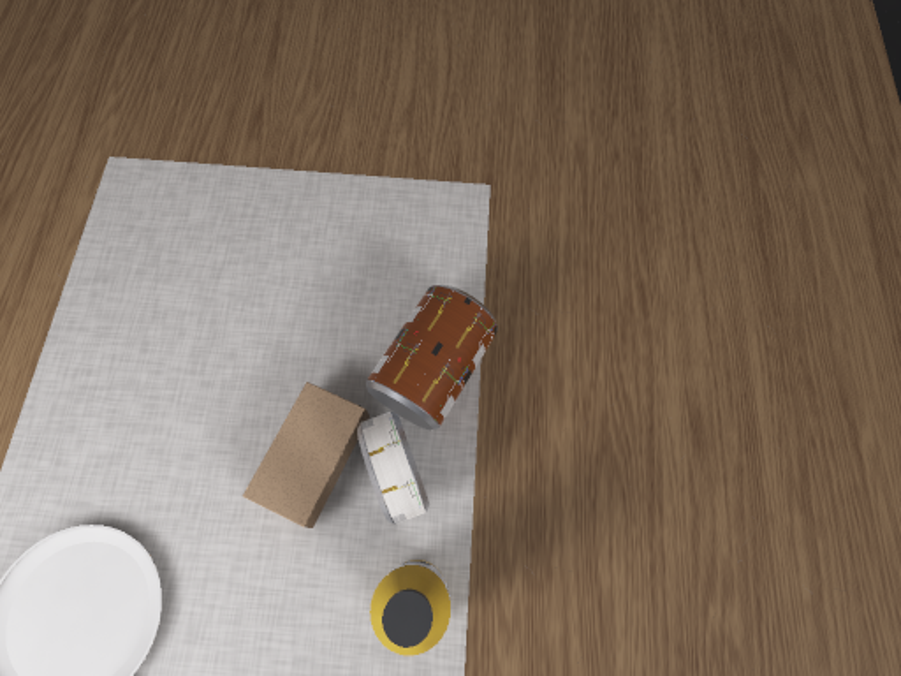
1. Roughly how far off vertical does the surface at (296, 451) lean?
about 90°
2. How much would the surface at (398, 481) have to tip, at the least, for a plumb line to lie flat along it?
about 67°
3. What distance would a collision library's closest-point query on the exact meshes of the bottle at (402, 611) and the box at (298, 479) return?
about 76 mm
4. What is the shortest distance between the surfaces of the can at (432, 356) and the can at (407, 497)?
about 6 mm
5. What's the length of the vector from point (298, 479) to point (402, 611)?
about 161 mm
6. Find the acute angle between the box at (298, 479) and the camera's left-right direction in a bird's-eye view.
about 66°
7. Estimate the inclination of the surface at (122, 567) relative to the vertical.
about 90°
